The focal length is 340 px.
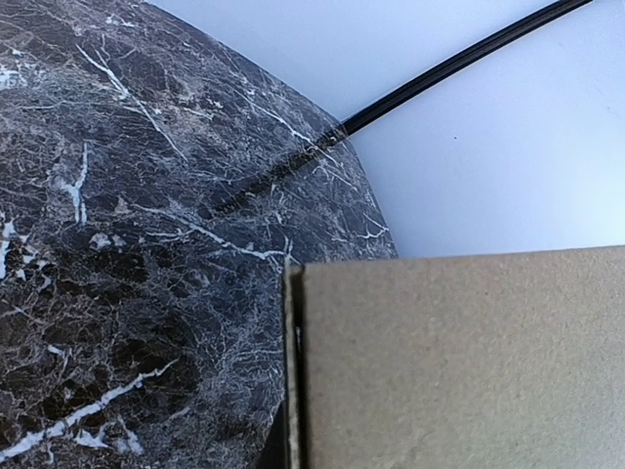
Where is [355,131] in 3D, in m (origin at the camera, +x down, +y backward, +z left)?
(-0.283, -0.871, -0.140)

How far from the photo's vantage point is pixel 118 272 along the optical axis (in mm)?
206

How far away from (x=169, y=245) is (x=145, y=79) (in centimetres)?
19.0

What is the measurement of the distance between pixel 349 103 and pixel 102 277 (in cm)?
74.4

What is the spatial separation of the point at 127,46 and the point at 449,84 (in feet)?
2.418

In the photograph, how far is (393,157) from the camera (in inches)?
32.06

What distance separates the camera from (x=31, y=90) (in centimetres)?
18.6

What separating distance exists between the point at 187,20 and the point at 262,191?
1.069ft

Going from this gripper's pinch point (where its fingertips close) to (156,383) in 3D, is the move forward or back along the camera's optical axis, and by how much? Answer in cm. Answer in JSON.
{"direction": "forward", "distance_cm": 10.0}

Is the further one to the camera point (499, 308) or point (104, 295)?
point (104, 295)

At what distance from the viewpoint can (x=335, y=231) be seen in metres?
0.501

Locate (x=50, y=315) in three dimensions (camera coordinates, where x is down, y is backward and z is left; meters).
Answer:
(0.046, -0.154, 0.150)

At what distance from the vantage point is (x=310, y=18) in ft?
1.696

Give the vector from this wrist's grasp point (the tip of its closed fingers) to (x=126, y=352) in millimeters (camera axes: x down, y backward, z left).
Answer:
(20, -93, 116)

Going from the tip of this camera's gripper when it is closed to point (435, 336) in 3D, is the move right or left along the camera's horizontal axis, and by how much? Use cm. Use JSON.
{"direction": "right", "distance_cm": 1.9}

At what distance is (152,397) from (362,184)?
610 mm

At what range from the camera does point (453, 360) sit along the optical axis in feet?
0.158

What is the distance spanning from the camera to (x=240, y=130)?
0.410 metres

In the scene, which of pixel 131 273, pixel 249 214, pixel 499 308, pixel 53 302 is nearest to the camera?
pixel 499 308

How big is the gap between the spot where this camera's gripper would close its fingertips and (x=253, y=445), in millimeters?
178

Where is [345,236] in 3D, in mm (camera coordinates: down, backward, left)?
(1, -521, -64)

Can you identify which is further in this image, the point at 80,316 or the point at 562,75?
the point at 562,75

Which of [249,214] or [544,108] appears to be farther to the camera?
[544,108]

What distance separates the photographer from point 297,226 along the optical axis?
0.421m

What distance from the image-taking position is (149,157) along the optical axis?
0.271m

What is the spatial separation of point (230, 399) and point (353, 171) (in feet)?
1.825

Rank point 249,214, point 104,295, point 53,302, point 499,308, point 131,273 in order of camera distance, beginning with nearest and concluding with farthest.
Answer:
point 499,308, point 53,302, point 104,295, point 131,273, point 249,214
